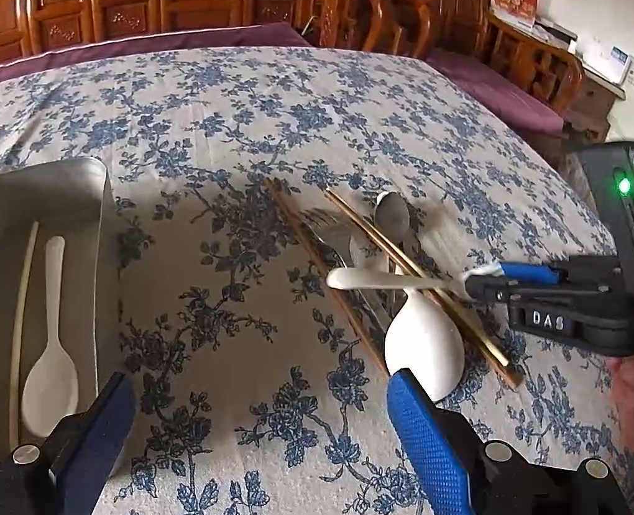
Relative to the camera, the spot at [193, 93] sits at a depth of 43.4 centimeters.
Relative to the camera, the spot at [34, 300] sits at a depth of 20.2 centimeters.
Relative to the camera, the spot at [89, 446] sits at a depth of 7.0 centimeters.
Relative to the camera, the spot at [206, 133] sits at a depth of 37.0 centimeters.
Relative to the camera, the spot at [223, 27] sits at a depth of 106.8 centimeters.
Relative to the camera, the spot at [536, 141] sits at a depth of 103.1 centimeters.
